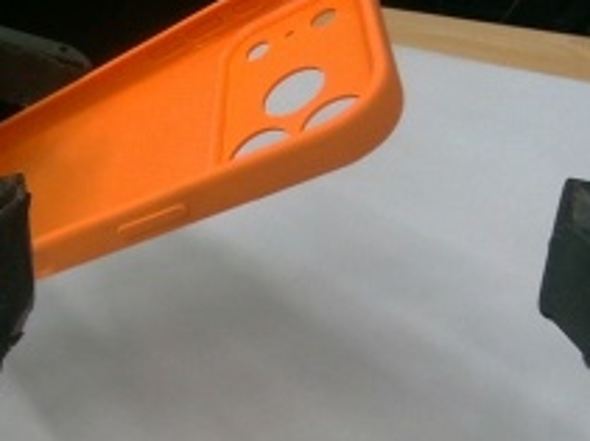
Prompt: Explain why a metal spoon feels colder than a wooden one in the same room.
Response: Metal conducts heat away from your hand faster than wood does, so it feels colder even at the same temperature.

Prompt: Does the spot at pixel 171,434 appear deeper in the image than the raised orange phone case @ 194,132? Reply YES or NO.
Response: YES

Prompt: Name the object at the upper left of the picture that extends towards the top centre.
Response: It is an orange phone case with round camera cutouts.

Prompt: How far is the spot at pixel 387,219 from where the picture was taken (cm)?
Response: 33.4 cm

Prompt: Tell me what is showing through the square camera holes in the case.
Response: The camera holes are round rather than square, and a pale surface shows through the larger ones.

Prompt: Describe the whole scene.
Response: An orange phone case is tilted above a white surface, with its hollow inside and camera cutouts visible. Dark gripper fingers show at the left and right edges. A strip of light wood and a dark background can be seen towards the top.

